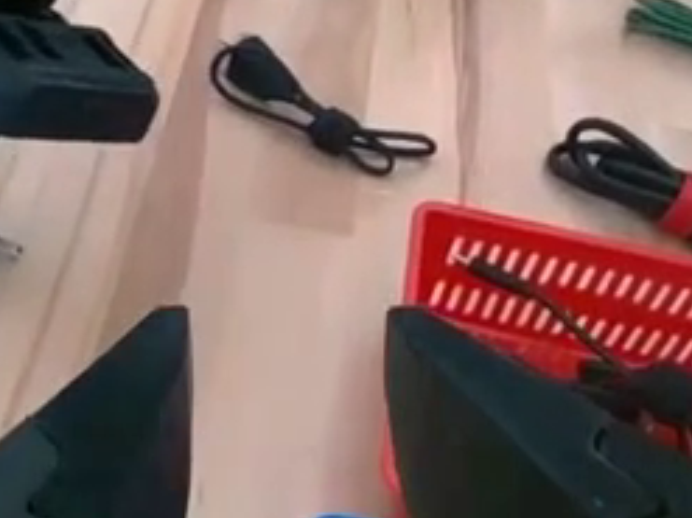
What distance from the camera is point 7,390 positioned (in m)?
0.327

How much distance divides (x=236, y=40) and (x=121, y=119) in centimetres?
21.5

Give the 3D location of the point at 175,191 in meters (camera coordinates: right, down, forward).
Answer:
(-0.076, -0.030, 0.395)

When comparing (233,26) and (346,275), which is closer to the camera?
(346,275)

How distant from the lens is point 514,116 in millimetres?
459

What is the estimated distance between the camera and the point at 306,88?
0.446 meters

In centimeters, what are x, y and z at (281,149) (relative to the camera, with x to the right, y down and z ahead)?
(-3.1, -5.1, 42.0)

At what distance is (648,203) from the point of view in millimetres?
419

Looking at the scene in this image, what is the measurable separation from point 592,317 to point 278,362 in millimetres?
120

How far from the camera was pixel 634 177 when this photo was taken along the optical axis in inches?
16.57

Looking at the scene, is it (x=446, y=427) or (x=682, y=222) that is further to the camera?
(x=682, y=222)

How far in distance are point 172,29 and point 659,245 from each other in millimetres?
253

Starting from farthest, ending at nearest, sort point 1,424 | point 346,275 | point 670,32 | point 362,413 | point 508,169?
point 670,32 → point 508,169 → point 346,275 → point 362,413 → point 1,424

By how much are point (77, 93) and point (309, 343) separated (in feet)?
0.526

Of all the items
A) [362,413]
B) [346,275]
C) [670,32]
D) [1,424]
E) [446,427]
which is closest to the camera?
[446,427]

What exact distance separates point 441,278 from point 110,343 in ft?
0.425

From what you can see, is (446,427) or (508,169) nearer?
(446,427)

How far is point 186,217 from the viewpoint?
0.388 metres

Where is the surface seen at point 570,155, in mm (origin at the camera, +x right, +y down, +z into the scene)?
(101, -49, 435)

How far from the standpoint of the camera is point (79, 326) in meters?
0.349

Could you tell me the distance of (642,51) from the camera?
506 millimetres

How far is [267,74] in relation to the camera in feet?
1.407
